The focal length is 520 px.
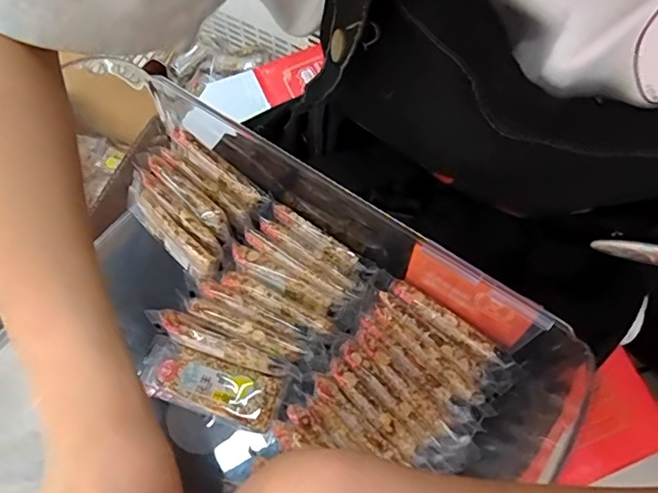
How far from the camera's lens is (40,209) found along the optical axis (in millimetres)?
239

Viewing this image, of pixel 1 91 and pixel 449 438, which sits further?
pixel 449 438

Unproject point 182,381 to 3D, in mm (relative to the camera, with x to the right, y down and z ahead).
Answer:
(-99, 91, 354)

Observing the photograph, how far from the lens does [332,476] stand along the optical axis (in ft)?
0.63

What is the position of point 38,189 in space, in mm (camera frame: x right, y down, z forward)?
(-136, -27, 238)

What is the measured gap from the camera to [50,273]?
240 mm

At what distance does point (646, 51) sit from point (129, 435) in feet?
0.81

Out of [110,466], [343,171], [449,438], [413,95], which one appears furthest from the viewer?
[343,171]

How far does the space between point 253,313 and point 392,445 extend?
12.1cm

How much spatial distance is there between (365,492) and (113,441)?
11.7 cm

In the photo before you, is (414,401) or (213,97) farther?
(213,97)

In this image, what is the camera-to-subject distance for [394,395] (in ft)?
1.10

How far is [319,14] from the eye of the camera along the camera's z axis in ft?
1.14

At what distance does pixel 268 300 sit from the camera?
0.36 metres

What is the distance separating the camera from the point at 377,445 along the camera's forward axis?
0.32m

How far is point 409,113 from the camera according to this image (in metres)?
0.27

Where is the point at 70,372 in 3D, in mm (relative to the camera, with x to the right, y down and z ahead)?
(-118, 57, 236)

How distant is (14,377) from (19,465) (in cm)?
6.1

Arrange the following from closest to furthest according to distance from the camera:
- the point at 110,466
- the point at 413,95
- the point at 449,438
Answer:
the point at 110,466 → the point at 413,95 → the point at 449,438

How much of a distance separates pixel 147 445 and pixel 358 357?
0.15m

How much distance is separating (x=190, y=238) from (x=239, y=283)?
5.0 cm

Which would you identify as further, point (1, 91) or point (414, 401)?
point (414, 401)

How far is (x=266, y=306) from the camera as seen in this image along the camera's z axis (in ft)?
1.18
